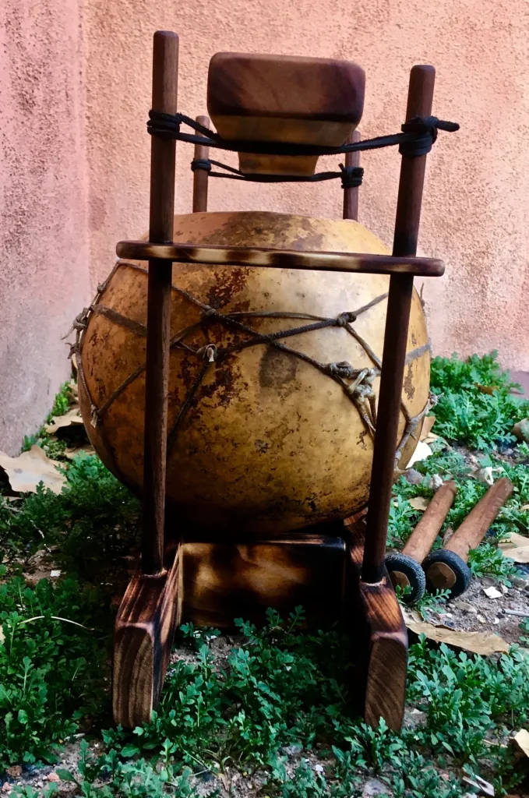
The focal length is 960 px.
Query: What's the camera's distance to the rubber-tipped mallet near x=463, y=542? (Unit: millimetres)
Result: 1175 millimetres
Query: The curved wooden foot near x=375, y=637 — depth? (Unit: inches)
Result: 34.0 inches
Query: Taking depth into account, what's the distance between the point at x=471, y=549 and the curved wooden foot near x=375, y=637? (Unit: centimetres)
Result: 34.7 centimetres
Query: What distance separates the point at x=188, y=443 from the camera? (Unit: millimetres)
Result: 917 millimetres
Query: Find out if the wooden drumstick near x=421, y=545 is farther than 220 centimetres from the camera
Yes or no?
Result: no
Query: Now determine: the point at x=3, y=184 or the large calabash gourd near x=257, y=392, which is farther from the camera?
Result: the point at x=3, y=184
